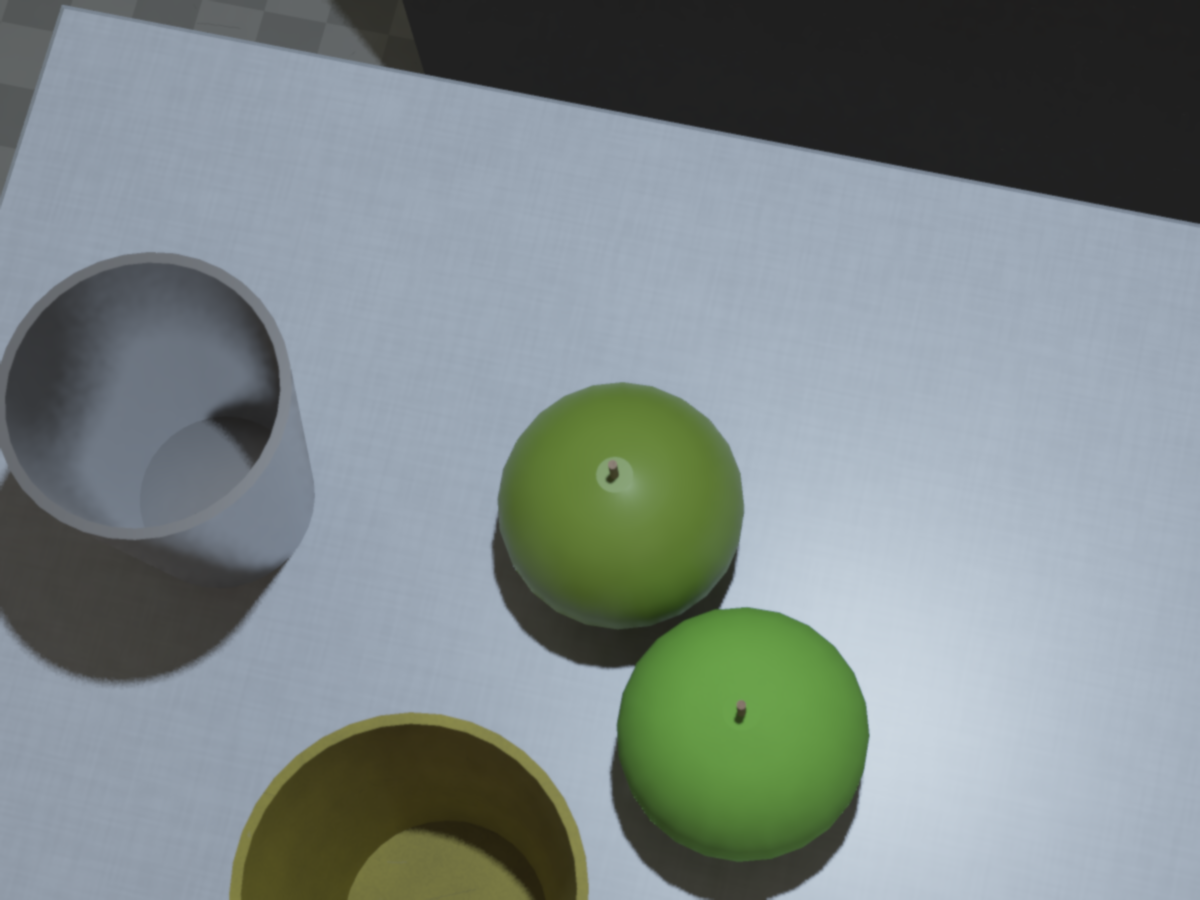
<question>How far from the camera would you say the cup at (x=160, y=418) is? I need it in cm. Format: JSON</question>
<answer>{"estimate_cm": 75.6}</answer>
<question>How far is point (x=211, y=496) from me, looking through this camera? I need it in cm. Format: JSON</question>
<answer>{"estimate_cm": 76.2}</answer>
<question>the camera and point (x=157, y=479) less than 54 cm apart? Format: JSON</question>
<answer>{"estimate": false}</answer>
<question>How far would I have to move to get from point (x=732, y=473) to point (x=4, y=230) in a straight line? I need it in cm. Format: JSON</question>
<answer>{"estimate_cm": 24.8}</answer>
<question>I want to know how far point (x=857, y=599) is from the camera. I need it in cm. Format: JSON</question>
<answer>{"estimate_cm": 74.5}</answer>
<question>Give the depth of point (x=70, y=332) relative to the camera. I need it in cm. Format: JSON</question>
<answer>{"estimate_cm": 69.1}</answer>
